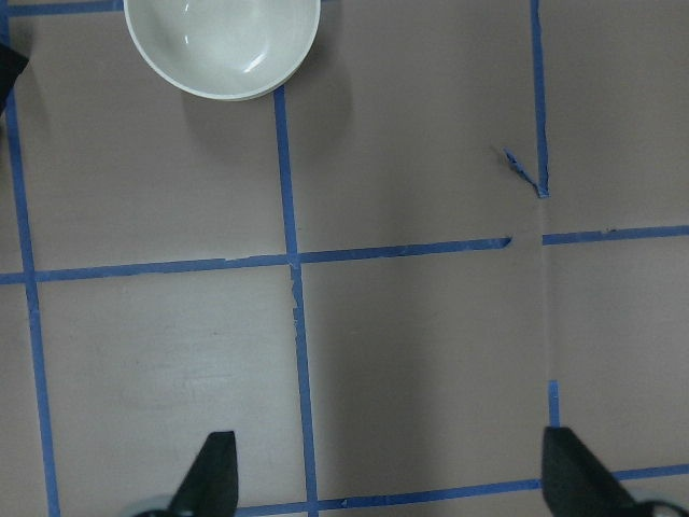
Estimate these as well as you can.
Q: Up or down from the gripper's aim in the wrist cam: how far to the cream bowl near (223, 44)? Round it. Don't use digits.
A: Up by twenty-one centimetres.
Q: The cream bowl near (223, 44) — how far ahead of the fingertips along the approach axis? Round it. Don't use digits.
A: Thirty-one centimetres.
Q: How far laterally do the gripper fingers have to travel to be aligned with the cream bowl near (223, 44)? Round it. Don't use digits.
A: Left by twelve centimetres.
